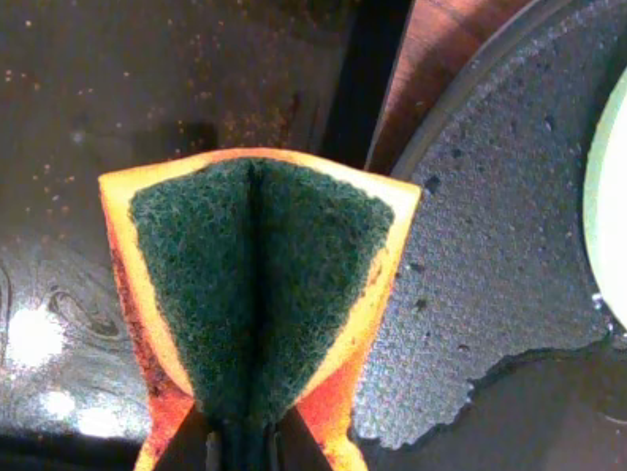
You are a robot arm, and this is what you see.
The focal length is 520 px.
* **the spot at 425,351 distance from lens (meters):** 0.223
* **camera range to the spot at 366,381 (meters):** 0.217
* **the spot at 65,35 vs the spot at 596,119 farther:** spot at 596,119
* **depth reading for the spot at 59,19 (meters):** 0.166
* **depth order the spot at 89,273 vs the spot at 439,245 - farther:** spot at 439,245
